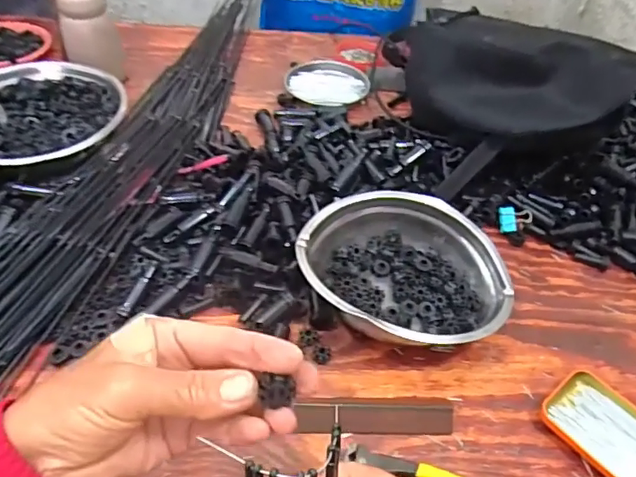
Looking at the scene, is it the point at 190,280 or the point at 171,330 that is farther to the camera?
the point at 190,280

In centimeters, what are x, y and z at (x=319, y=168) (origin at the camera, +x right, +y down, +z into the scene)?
(0.2, -8.7, 66.7)

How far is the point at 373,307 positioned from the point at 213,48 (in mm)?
626

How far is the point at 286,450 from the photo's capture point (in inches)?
18.40

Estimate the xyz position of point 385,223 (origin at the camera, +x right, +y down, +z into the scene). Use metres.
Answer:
(0.081, -0.018, 0.633)

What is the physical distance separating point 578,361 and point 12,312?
568 mm

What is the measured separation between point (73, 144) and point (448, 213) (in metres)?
0.463

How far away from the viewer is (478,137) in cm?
70.4

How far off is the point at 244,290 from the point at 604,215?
450mm

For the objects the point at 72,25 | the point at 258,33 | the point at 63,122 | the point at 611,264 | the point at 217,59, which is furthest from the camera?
the point at 258,33

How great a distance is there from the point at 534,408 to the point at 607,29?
54.05 inches

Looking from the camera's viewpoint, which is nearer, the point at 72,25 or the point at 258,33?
the point at 72,25

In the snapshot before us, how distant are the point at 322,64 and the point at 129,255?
51.8 cm

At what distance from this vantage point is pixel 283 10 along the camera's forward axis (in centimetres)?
164.4

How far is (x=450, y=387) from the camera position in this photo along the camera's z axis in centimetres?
51.6

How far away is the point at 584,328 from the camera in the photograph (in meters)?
0.578

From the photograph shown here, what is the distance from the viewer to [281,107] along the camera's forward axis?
84.2 centimetres

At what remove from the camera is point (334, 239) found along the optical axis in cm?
60.0

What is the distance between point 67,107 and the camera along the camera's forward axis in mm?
779

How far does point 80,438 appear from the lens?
9.19 inches

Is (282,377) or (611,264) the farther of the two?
(611,264)

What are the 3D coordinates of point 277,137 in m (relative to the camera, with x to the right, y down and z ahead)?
(-0.058, -0.143, 0.761)

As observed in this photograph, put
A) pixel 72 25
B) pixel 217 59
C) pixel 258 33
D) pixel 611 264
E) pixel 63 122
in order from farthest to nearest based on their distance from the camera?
1. pixel 258 33
2. pixel 217 59
3. pixel 72 25
4. pixel 63 122
5. pixel 611 264
